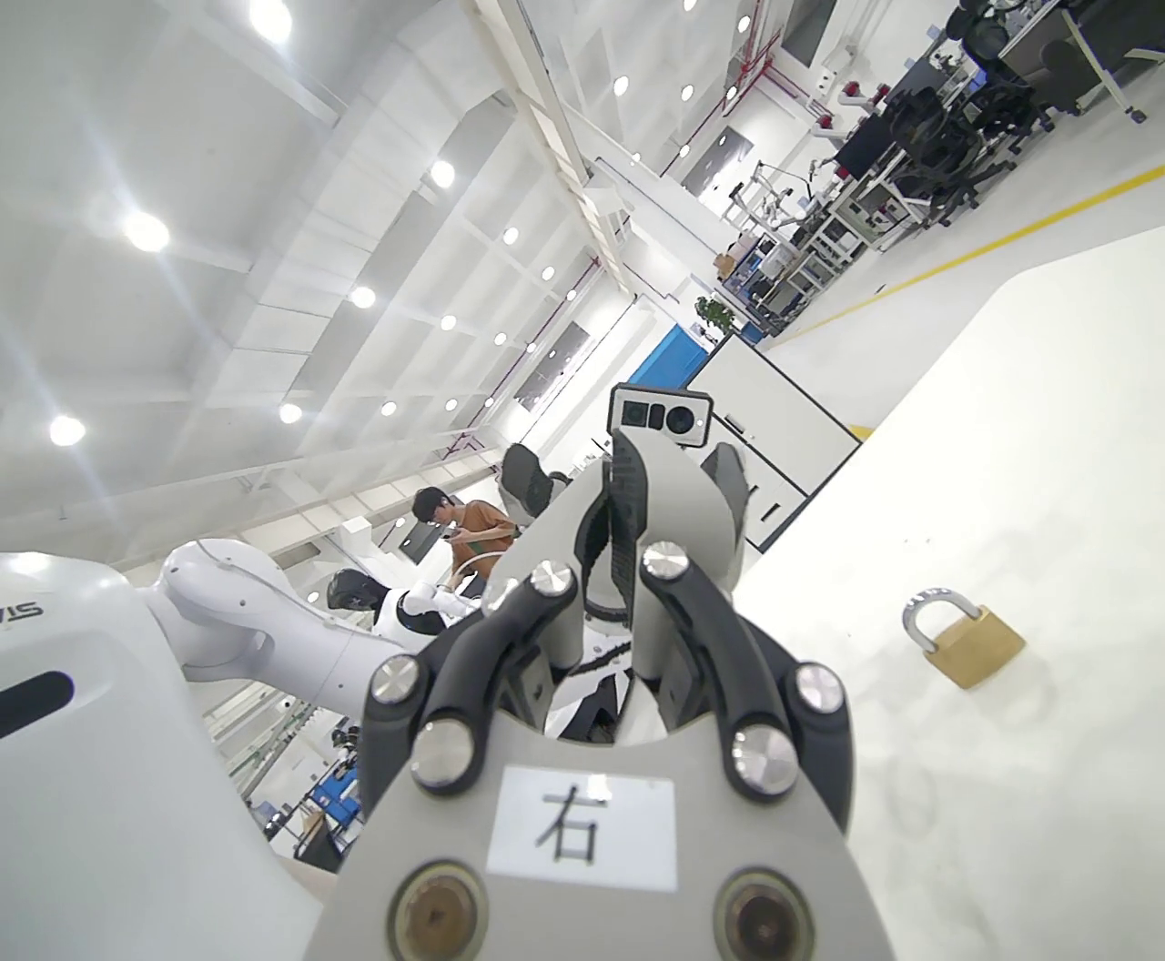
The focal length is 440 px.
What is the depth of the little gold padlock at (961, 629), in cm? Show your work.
True size ≈ 4.2 cm
Opposite edges: (932, 664), (981, 606)
Size in pixels = √((981 - 932)² + (664 - 606)²) = 76 px
Distance = focal length · true size / size in pixels = 440 · 4.2 / 76 = 24.3 cm
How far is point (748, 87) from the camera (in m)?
5.886
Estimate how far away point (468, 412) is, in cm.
723.6
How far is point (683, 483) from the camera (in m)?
0.098
